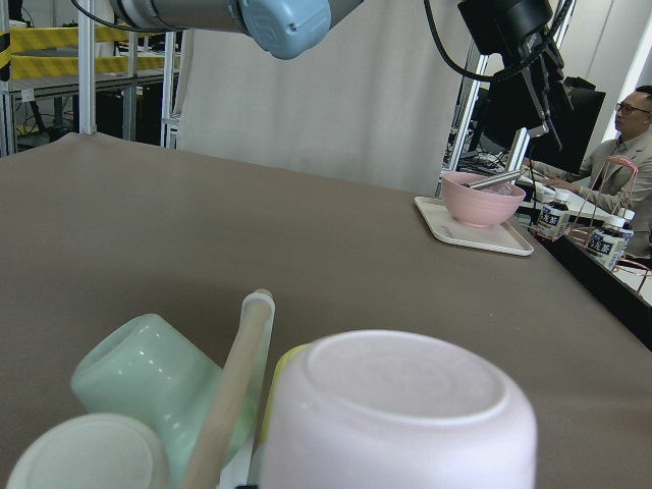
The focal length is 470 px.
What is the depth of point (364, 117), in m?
1.861
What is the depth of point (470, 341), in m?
0.629
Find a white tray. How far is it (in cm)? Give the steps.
Pixel: (501, 238)
Endpoints: (423, 215), (532, 251)
Size in the image = √((532 - 423)² + (251 - 215)²) = 115 px
True size ≈ 25.5 cm
Distance from the camera = focal length × true size / size in the image = 470 × 25.5 / 115 = 104.2 cm
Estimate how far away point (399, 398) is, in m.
0.088
